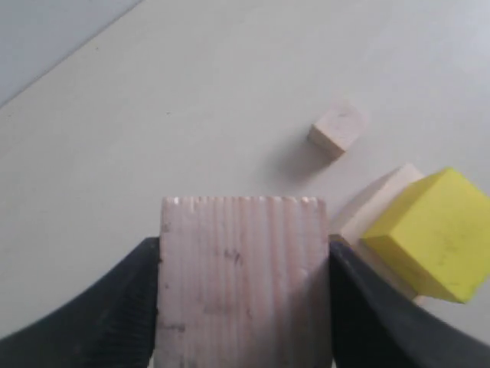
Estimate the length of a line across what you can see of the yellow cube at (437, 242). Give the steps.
Real size ~ 7.9 cm
Endpoints: (405, 279), (482, 192)
Size in pixels = sqrt((482 - 405)**2 + (279 - 192)**2) = 116 px
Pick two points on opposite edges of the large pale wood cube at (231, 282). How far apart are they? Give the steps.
Real size ~ 4.5 cm
Endpoints: (159, 282), (327, 282)
Size in pixels = 327 - 159 = 168 px
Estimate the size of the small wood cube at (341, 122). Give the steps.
Real size ~ 4.7 cm
Endpoints: (321, 146), (354, 108)
Size in pixels = sqrt((354 - 321)**2 + (146 - 108)**2) = 50 px
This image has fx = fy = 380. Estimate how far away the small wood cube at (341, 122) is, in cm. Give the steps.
Distance = focal length * real size / size in pixels = 380 * 4.7 / 50 = 35.7 cm
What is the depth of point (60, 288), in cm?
36.2
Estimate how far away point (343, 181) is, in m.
0.38
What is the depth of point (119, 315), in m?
0.08
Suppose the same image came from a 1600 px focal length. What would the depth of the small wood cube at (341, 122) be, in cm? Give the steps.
Distance = focal length * real size / size in pixels = 1600 * 4.7 / 50 = 150.4 cm
